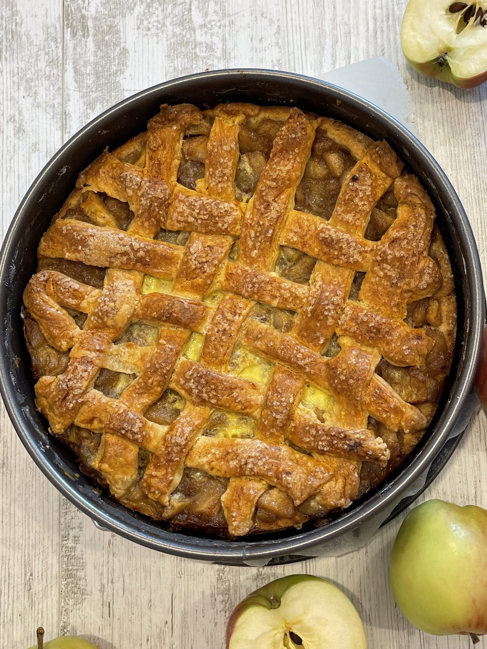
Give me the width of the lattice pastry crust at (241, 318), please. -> 23.5 cm
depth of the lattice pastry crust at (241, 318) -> 48.5 cm
